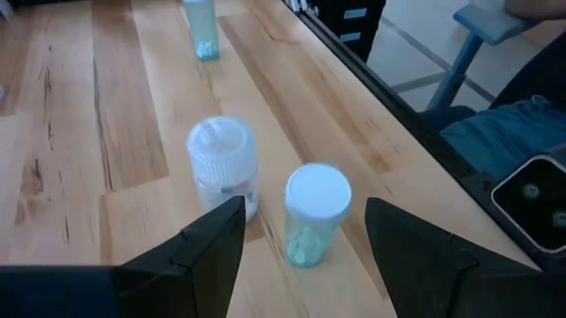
What's the grasp width for the upright teal bottle at pixel x=316, y=212? Roughly is fine.
Best guess: 1 in.

